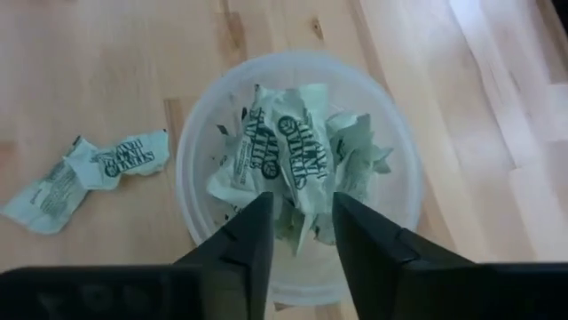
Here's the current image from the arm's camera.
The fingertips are 4 inches off the table.
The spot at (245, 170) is 3 inches above the table.
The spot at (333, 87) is 3 inches above the table.
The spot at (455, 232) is 0 inches above the table.
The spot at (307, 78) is 3 inches above the table.
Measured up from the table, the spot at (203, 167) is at 3 inches.
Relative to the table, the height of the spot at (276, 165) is 3 inches.
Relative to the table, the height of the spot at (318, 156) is 4 inches.
